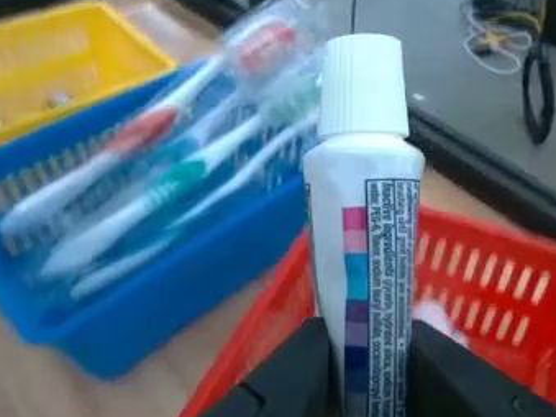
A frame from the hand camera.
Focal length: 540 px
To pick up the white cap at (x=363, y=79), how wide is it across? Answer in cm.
1.5 centimeters
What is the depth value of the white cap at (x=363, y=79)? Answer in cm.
9.6 centimeters
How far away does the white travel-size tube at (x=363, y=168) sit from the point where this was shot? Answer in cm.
9.2 centimeters
